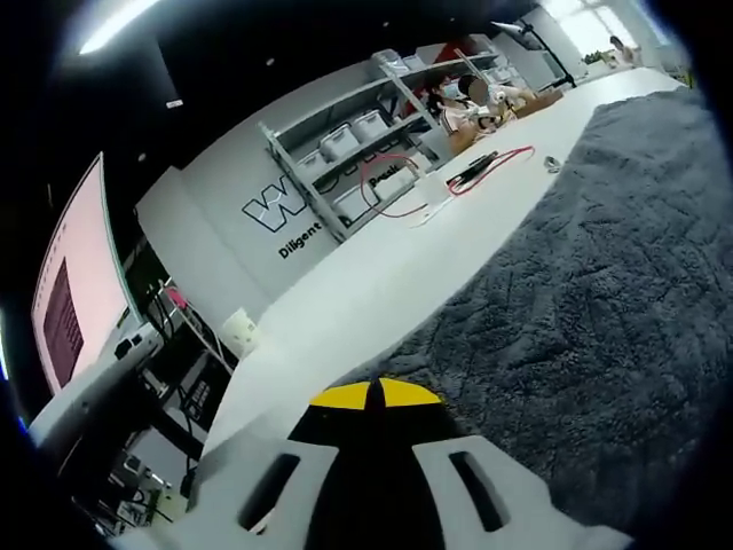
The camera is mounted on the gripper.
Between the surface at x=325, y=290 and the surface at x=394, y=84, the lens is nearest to the surface at x=325, y=290.
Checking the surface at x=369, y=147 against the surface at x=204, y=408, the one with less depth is the surface at x=204, y=408.
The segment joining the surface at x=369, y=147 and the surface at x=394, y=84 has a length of 84 cm.
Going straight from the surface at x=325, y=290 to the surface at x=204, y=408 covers 178 cm.
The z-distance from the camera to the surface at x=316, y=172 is 190 cm.
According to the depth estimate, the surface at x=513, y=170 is 30 cm from the camera.
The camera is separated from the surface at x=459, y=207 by 32 cm.
